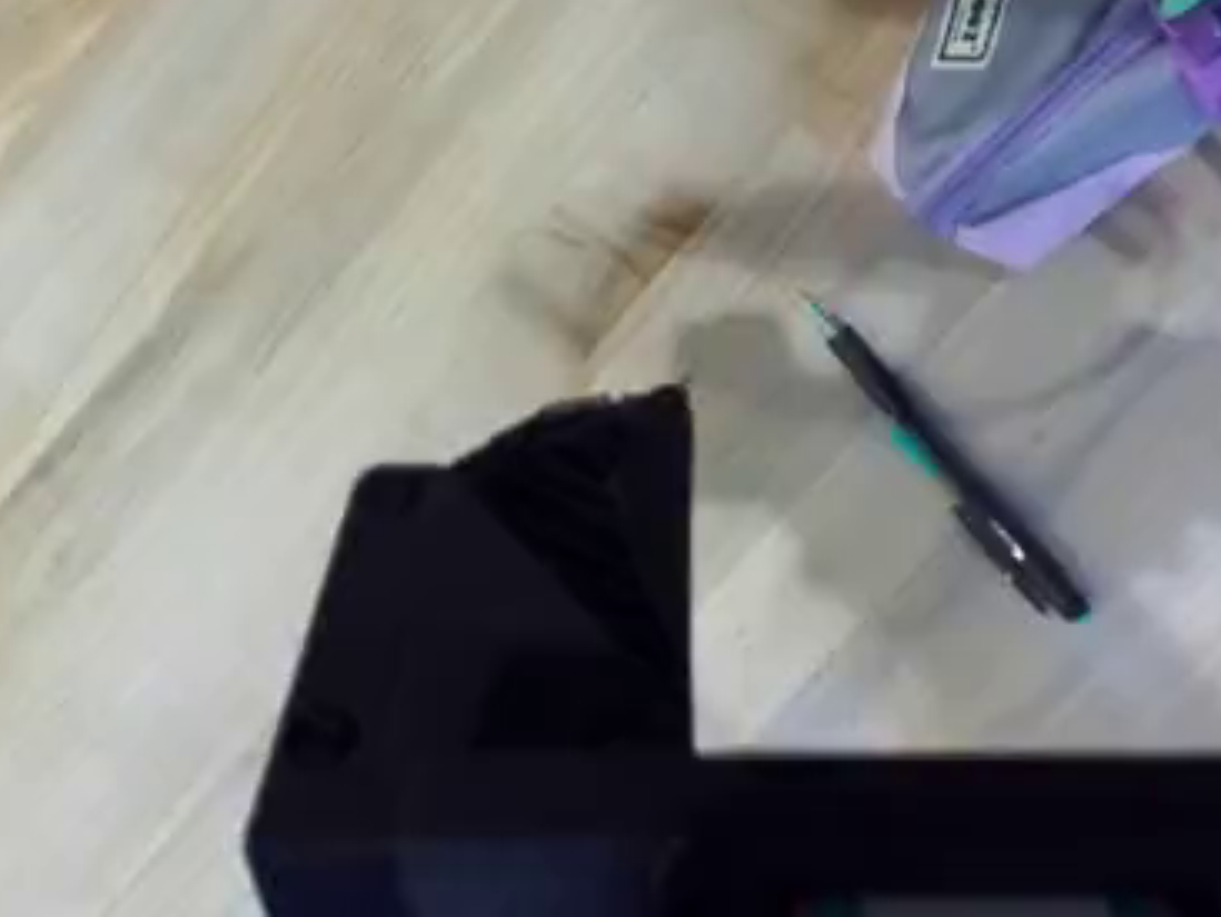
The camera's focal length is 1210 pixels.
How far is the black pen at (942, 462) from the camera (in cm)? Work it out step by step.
Physical size ~ 14.1 cm
Endpoints: (810, 303), (1075, 621)
Size in pixels = sqrt((1075 - 810)**2 + (621 - 303)**2) = 414 px
Depth = focal length * physical size / size in pixels = 1210 * 14.1 / 414 = 41.2 cm
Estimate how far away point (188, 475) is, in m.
0.469
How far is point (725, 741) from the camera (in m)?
0.441
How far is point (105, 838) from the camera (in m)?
0.475
